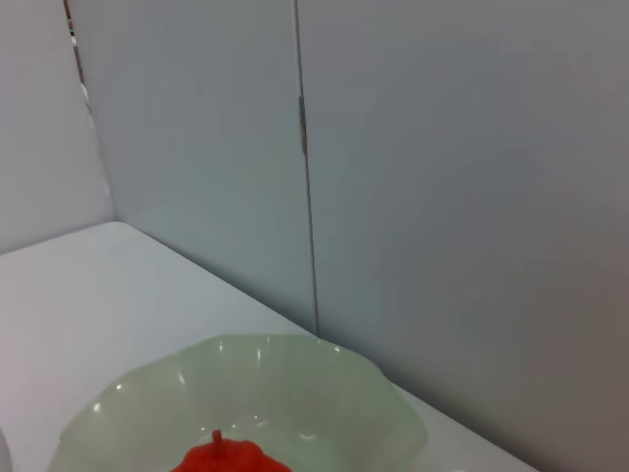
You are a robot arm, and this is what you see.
The z-distance from the camera to pixel x=388, y=134 is 40.8 centimeters.
From the viewpoint of this photo, pixel x=182, y=415 is 42.2 centimeters away.
Pixel x=388, y=134 lies at a distance from pixel x=182, y=415 of about 24.4 centimeters.
The estimated distance from pixel x=189, y=446 to pixel x=7, y=191 is 46.7 centimeters.
